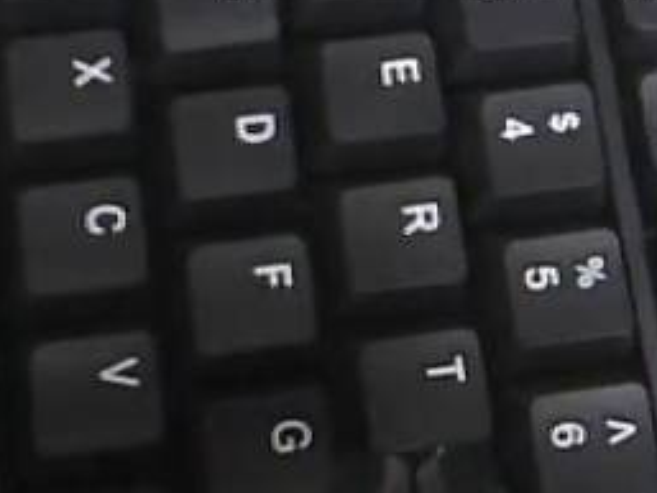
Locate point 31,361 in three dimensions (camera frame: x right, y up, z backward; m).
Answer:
(-0.034, -0.013, -0.148)

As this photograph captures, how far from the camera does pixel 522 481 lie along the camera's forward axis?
0.146 meters

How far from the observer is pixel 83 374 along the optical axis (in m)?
0.148

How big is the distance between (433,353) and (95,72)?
2.11 inches

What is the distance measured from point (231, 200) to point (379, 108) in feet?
0.071

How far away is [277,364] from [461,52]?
4.5 centimetres

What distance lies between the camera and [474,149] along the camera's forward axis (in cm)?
15.5

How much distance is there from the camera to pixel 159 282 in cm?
15.1

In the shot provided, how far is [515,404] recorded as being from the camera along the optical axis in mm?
148

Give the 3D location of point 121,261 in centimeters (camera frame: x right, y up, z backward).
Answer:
(-2.4, -0.2, -15.1)

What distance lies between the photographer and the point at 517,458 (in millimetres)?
147

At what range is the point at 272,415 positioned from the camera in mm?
147

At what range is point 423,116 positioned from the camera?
0.509 ft

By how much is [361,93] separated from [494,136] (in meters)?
0.017

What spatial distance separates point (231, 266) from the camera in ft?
0.493

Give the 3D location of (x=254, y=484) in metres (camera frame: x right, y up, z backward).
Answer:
(-0.008, -0.027, -0.145)
